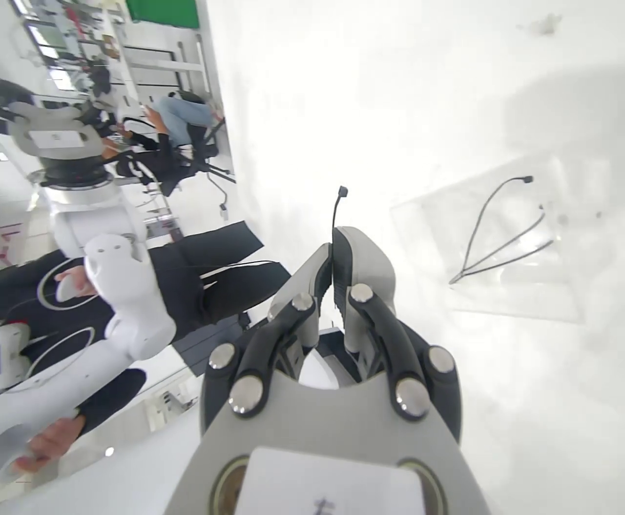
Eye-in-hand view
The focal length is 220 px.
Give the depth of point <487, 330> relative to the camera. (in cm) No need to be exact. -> 19 centimetres
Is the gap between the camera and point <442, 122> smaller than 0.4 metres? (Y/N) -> Y
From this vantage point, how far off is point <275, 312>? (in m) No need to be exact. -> 0.09 metres
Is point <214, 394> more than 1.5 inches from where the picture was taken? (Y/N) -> Y
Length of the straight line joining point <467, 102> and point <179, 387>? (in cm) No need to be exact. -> 614 centimetres
